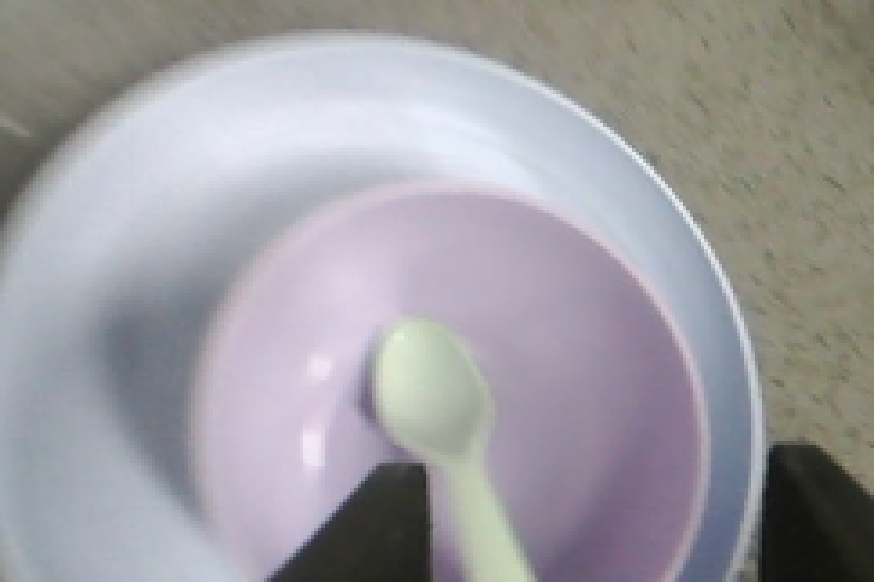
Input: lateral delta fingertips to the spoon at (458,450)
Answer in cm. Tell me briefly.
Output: Probably 3.6 centimeters to the left.
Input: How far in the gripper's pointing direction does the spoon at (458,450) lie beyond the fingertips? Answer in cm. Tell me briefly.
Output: Still 14.9 centimeters.
